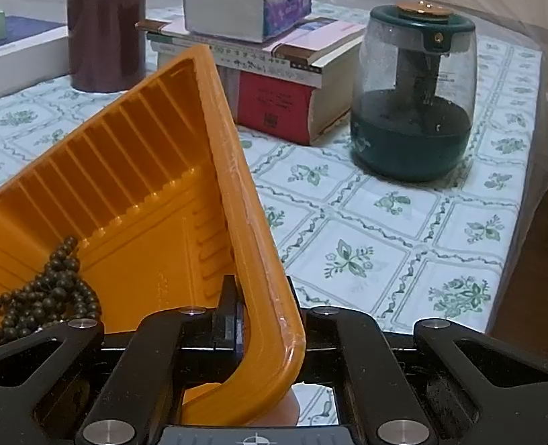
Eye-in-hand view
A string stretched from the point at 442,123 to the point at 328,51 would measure 14 cm.
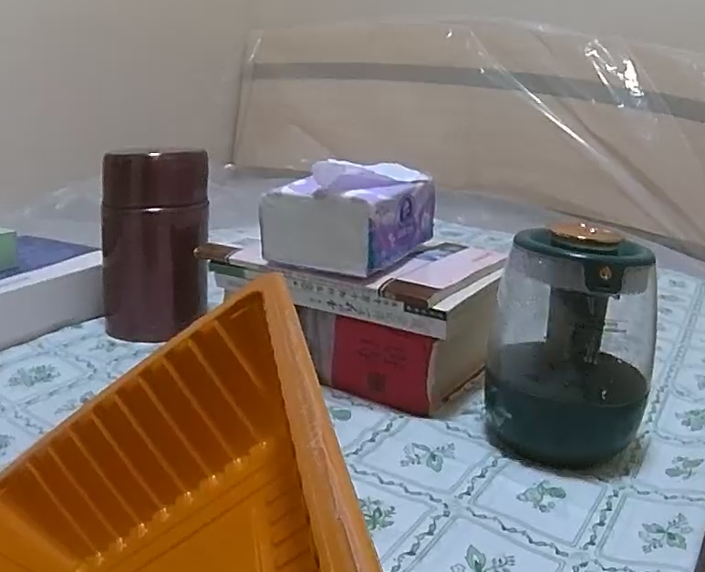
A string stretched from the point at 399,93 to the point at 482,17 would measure 31 cm.
